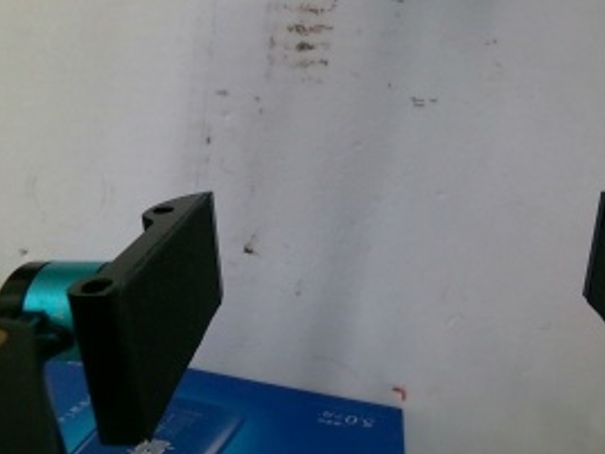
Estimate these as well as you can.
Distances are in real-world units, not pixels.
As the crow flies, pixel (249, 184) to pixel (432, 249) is 0.124 m.
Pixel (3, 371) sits 0.059 m from the camera.
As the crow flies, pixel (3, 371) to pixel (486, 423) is 0.308 m.
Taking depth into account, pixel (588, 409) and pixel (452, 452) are 0.090 m apart.
